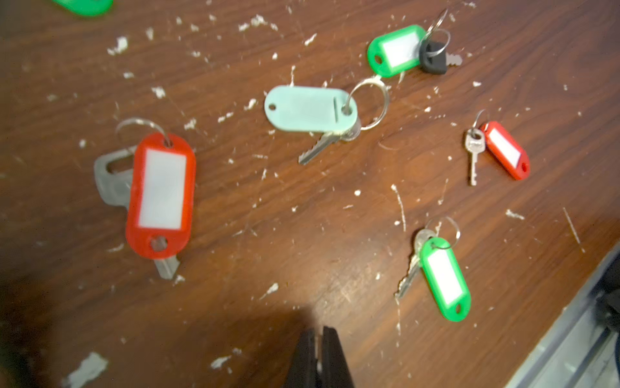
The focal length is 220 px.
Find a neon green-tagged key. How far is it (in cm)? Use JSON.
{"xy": [438, 260], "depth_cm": 12.8}
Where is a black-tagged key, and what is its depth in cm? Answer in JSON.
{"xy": [433, 65], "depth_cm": 14.1}
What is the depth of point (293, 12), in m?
0.124
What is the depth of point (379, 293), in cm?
11.9
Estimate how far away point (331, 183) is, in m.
0.119
